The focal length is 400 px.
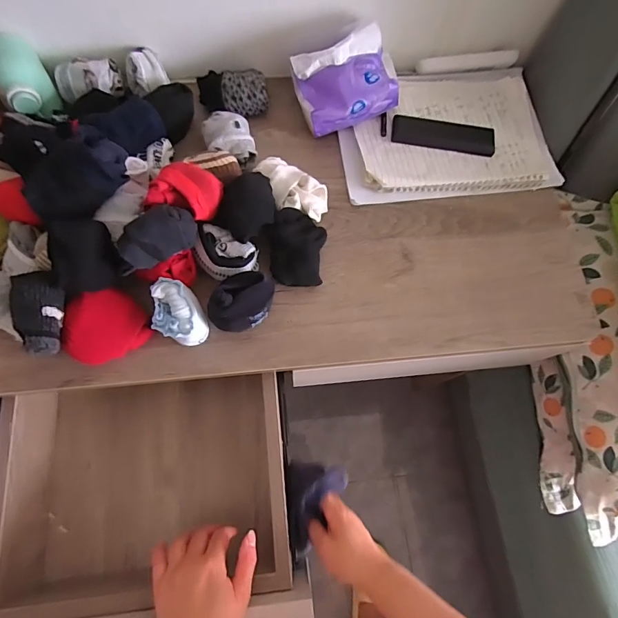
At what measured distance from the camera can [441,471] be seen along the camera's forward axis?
3.483 ft

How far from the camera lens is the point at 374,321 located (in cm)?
47.8

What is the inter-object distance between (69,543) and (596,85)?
85.5cm

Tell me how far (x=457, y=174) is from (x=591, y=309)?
23.3 cm

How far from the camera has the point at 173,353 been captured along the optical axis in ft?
1.514

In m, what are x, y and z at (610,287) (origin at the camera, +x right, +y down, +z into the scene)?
(0.405, -0.029, 0.534)

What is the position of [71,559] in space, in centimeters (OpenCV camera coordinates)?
(-29.4, 31.0, 49.1)

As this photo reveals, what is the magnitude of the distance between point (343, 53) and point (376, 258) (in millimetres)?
252

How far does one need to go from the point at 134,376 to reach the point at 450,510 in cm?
93.5

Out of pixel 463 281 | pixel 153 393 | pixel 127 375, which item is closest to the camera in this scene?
pixel 127 375

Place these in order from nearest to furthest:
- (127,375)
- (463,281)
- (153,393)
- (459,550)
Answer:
1. (127,375)
2. (463,281)
3. (153,393)
4. (459,550)

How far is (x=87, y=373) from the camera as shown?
1.420 feet

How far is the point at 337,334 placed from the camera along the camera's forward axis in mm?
473

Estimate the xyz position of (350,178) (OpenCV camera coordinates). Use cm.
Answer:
(5.6, -17.3, 52.8)

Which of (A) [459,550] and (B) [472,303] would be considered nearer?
(B) [472,303]

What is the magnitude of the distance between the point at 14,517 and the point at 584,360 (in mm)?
738

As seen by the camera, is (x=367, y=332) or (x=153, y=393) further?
(x=153, y=393)

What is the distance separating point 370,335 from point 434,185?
0.711ft

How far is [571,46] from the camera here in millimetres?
495

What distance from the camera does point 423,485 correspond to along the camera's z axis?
111.0cm

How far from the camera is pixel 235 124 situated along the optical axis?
490 mm

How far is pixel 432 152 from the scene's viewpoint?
0.534m
